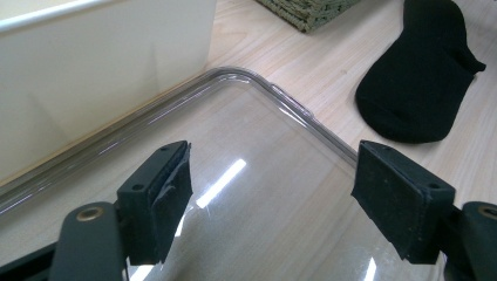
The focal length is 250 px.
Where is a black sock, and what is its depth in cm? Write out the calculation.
Pixel: (417, 82)
Edges: (386, 51), (464, 94)
Size in pixels = √((464 - 386)² + (94 - 51)²) = 89 px
Physical size ≈ 7.8 cm
Depth = focal length × physical size / size in pixels = 250 × 7.8 / 89 = 21.9 cm
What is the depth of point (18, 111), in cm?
10.1
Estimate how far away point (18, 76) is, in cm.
9.1
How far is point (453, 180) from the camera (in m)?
0.18
